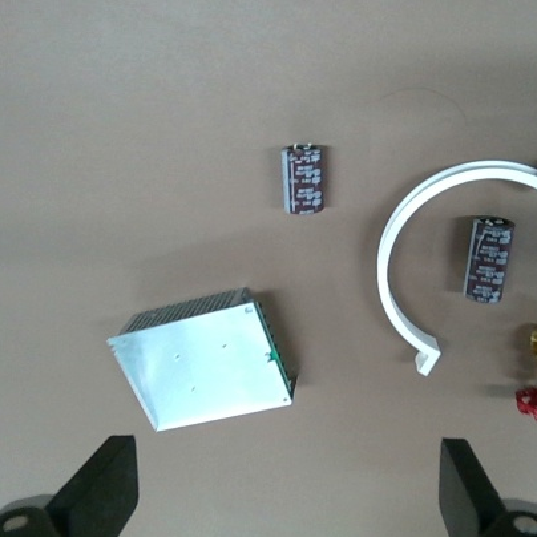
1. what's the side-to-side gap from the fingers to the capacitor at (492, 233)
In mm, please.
Right 134mm.
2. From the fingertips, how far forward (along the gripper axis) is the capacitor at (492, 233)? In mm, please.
216mm.
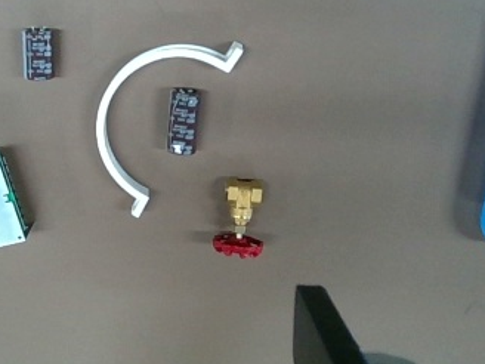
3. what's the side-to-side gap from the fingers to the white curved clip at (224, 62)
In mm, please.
Right 68mm.
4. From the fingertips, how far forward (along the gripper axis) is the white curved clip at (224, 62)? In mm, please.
379mm.
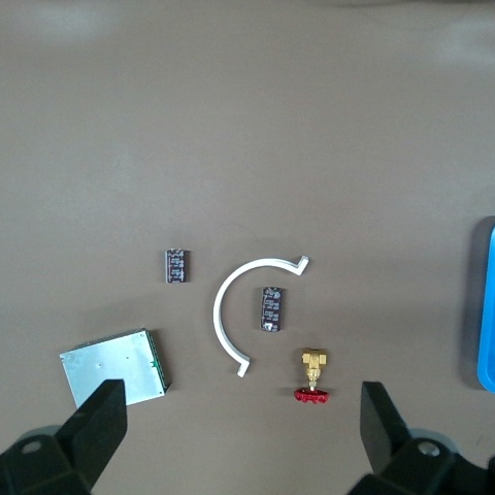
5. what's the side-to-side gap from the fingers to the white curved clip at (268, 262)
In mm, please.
Right 10mm.
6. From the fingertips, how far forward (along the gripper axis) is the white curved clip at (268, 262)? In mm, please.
412mm.
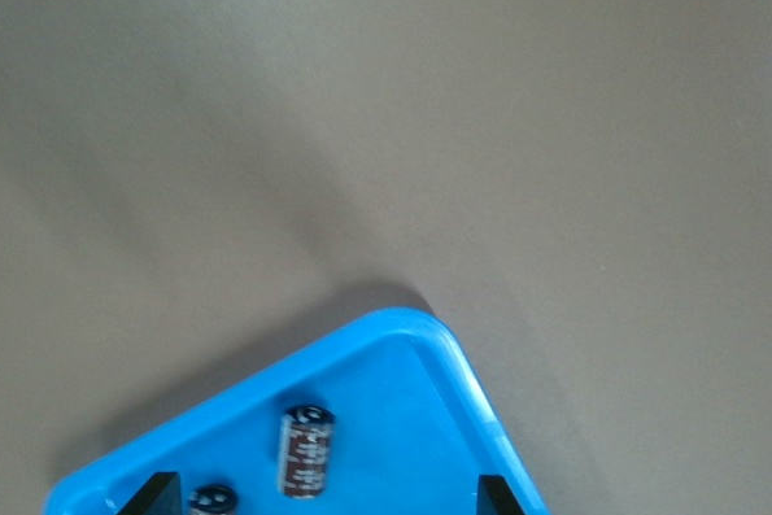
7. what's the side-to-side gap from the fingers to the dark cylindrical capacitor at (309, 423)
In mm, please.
Left 18mm.
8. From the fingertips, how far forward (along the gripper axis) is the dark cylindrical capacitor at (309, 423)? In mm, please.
112mm.
